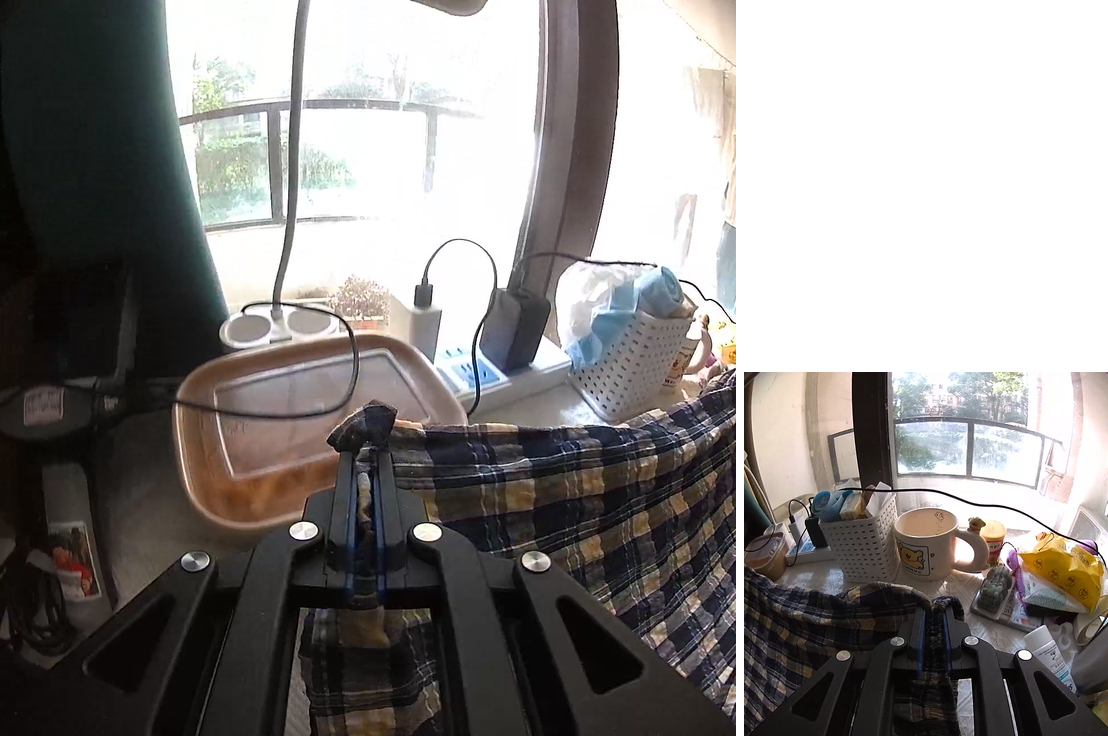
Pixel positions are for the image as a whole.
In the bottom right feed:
Between the surface at (x=875, y=561) and the bear mug @ (x=926, y=546), the distance is 7.8 centimeters.
The distance of the surface at (x=1076, y=565) from the stone figurine @ (x=993, y=591) is about 12.5 centimeters.
Looking through the camera, the surface at (x=1076, y=565) is about 16.4 centimeters away.
The z-distance from the camera to the yellow bag @ (x=1066, y=568) is 17.3 centimeters.
Seen from the camera, the bear mug @ (x=926, y=546) lies at a depth of 22.7 centimeters.
